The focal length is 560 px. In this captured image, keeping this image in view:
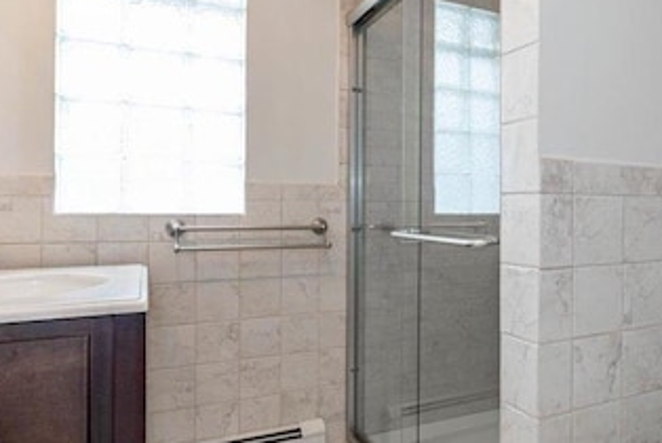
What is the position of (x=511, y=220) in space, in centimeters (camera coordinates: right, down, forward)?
(39, 0, 115)

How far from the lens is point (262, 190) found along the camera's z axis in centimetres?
226

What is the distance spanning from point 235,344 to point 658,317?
5.04 feet

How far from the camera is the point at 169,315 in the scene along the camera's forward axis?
7.12 feet

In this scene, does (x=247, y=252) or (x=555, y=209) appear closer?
(x=555, y=209)

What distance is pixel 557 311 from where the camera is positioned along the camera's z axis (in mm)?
1079

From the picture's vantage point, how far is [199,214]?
7.22 ft

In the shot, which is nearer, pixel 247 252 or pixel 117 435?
pixel 117 435

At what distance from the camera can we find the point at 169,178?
2.18 m

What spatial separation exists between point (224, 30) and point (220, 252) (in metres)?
0.82

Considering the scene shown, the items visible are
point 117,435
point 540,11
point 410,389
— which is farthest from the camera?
point 410,389

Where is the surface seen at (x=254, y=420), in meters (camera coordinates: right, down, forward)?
(-0.26, 0.76, 2.25)

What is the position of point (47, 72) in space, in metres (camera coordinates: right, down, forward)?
(-0.87, -0.48, 2.06)

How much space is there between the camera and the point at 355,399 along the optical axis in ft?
7.70

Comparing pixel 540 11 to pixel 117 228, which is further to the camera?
pixel 117 228

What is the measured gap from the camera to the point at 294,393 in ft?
7.52

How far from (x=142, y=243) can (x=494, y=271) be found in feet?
4.23

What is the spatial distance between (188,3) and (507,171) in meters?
1.49

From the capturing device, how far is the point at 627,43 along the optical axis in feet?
3.77

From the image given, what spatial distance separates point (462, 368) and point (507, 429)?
0.46m

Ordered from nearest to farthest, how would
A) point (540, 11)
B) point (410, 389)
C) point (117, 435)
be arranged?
point (540, 11) < point (117, 435) < point (410, 389)

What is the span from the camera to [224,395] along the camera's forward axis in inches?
87.4

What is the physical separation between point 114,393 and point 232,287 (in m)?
0.92
